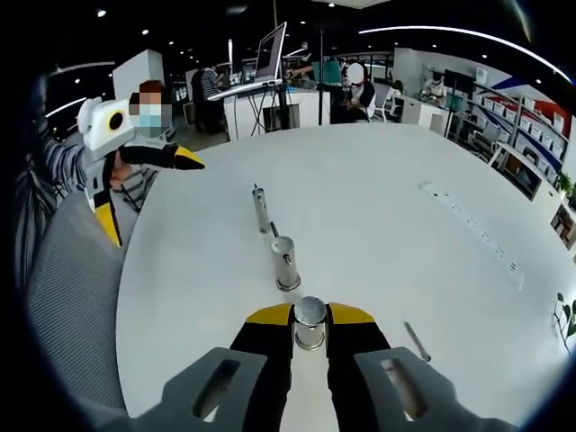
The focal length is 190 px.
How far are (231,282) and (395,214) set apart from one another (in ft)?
0.836

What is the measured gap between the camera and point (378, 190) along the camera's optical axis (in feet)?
1.067

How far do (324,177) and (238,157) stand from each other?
0.792ft

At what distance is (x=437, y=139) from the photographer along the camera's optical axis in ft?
2.088

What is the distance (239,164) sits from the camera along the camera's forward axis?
1.375ft

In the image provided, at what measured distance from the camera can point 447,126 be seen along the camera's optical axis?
2546 mm

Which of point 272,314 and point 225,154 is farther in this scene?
point 225,154

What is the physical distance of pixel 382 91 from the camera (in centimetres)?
200.4

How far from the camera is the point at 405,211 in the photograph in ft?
0.924

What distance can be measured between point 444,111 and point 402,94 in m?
1.158

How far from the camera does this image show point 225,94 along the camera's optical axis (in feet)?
1.620

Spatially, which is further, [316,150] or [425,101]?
[425,101]

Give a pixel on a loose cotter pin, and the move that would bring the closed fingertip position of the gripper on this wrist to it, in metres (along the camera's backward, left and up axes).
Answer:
[416, 342], offset (-0.011, -0.114, -0.062)

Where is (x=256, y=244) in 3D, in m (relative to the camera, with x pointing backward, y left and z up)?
(-0.242, 0.056, -0.031)

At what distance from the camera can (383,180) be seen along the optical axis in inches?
13.82

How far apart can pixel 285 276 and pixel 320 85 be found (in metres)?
1.928

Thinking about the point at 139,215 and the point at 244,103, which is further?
the point at 244,103

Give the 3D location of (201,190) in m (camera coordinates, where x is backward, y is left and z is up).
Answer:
(-0.348, 0.200, 0.061)
